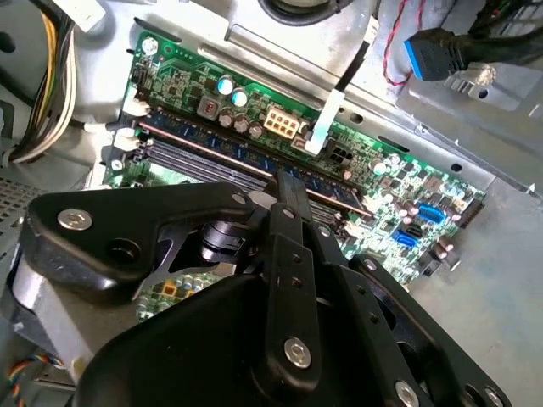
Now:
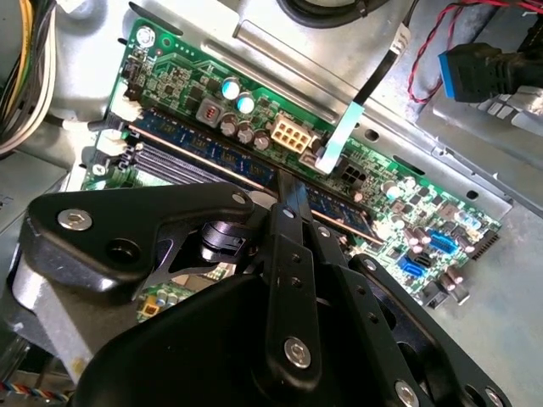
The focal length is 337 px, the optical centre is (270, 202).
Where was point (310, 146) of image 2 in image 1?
[299, 131]
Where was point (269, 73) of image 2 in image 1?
[259, 69]
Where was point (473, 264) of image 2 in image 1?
[463, 232]
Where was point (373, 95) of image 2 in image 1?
[354, 81]
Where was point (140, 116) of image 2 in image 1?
[148, 115]
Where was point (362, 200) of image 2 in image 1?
[352, 178]
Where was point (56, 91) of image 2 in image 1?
[77, 99]
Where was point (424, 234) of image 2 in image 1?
[413, 206]
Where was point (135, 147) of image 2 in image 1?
[146, 143]
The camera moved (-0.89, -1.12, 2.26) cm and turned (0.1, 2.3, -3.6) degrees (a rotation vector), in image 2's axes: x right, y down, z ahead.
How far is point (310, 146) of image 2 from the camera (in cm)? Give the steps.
Match in image 1: (299, 131)
Lens distortion: small
Without the rotation = (299, 131) rotated by (-0.1, -2.3, 3.6) degrees = (290, 133)
Disparity in x = 290 − 310 = -20 px
Pixels from centre = 290 − 270 = 20 px
Depth = (focal length × move right − pixels from centre × move ahead) ÷ disparity = (337 × (-0.89) − 20 × 2.26) ÷ (-20) = (-299.93 − 45.2) ÷ (-20) = -345.13 ÷ (-20) = 17.3 cm
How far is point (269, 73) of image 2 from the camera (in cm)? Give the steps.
Match in image 1: (259, 69)
Lens distortion: small
Without the rotation = (259, 69) rotated by (-0.1, -2.3, 3.6) degrees = (254, 69)
Disparity in x = 254 − 269 = -15 px
Pixels from centre = 254 − 270 = -16 px
Depth = (focal length × move right − pixels from centre × move ahead) ÷ disparity = (337 × (-0.89) − (-16) × 2.26) ÷ (-15) = (-299.93 − (-36.16)) ÷ (-15) = -263.77 ÷ (-15) = 17.6 cm
